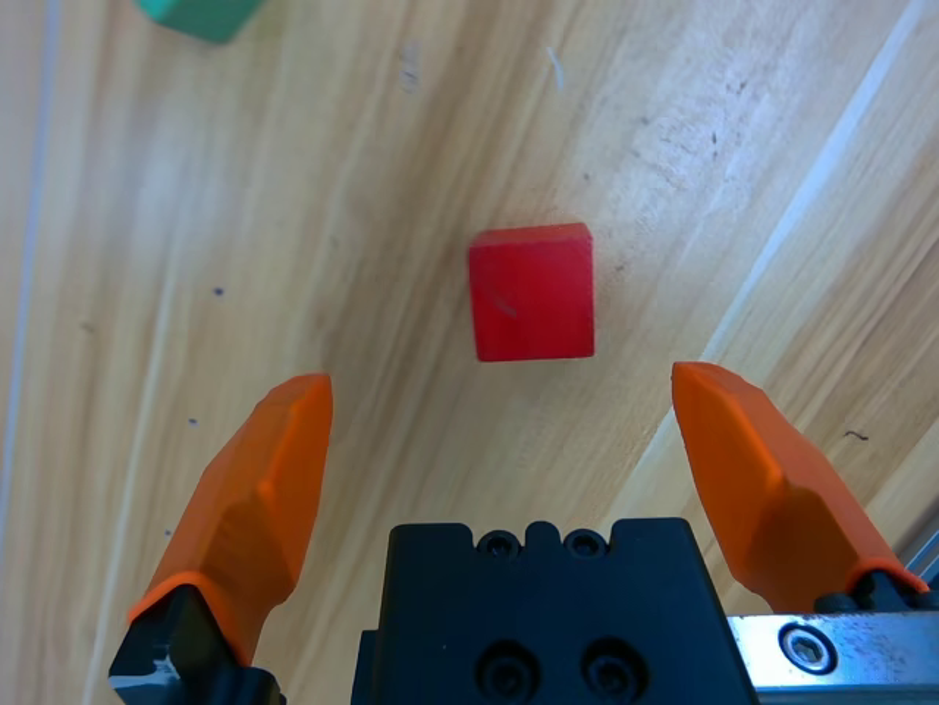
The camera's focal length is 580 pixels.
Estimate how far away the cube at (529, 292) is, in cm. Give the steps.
Physical size ≈ 3.9 cm
Edges: (472, 295), (593, 289)
Apparent size = √((593 - 472)² + (295 - 289)²) = 121 px
Depth = focal length × physical size / apparent size = 580 × 3.9 / 121 = 18.7 cm
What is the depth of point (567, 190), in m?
0.21
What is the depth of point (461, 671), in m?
0.06
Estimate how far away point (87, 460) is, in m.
0.29
